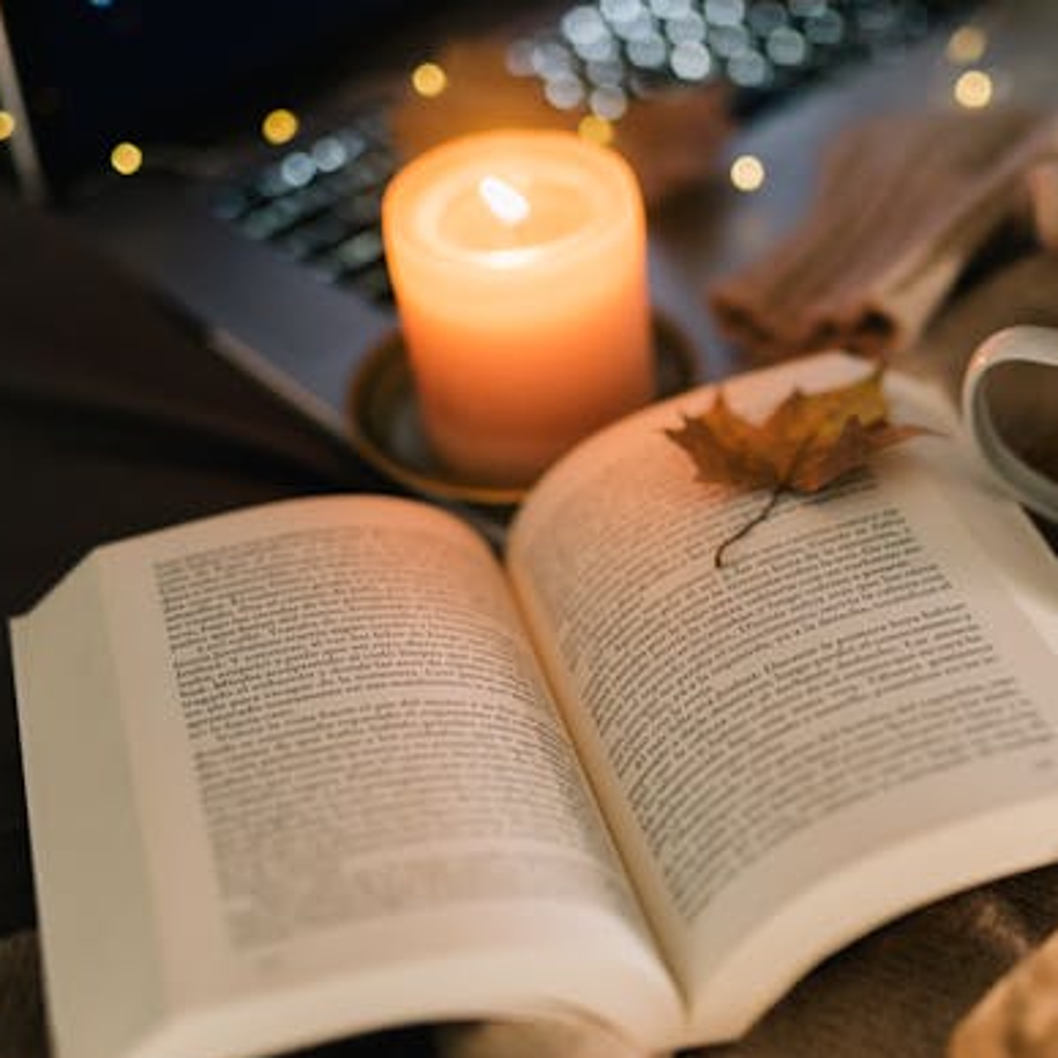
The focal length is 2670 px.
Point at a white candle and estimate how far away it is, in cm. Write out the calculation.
Position in the image: (519, 295)
Endpoints: (514, 132), (527, 481)
Span in pixels = sqrt((527 - 514)^2 + (481 - 132)^2) = 349 px
Physical span ≈ 9.1 cm
Distance from the camera = focal length * physical span / span in pixels = 2670 * 9.1 / 349 = 69.6 cm
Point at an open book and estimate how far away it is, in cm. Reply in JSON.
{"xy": [554, 748], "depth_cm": 60.2}
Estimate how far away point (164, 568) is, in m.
0.628
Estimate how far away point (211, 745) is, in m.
0.581
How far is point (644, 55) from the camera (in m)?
0.869
